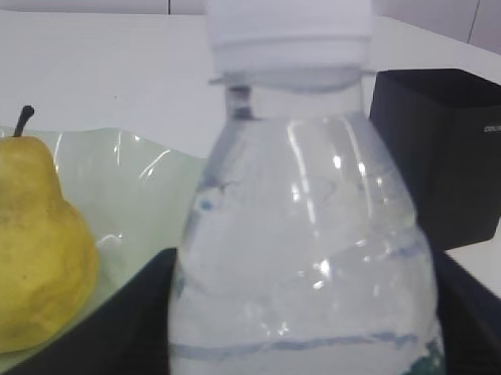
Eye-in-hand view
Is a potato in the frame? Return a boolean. False
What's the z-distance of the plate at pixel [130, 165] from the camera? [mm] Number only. 303
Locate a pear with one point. [24, 245]
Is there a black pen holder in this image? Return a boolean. True
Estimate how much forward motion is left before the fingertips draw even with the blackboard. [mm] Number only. No blackboard visible.
